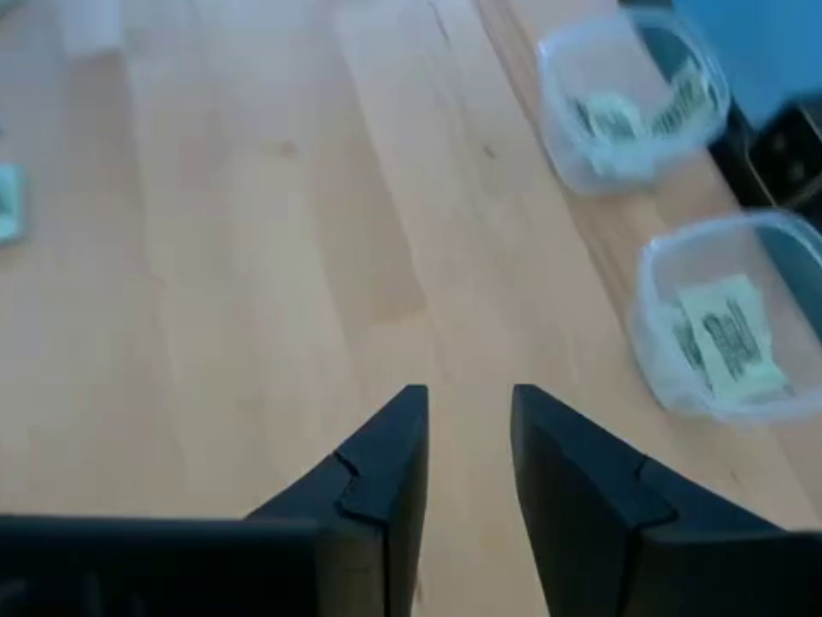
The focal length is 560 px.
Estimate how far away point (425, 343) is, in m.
0.29
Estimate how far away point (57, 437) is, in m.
0.28
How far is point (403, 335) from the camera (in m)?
0.29
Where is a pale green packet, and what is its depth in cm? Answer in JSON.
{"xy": [723, 305], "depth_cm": 26.9}
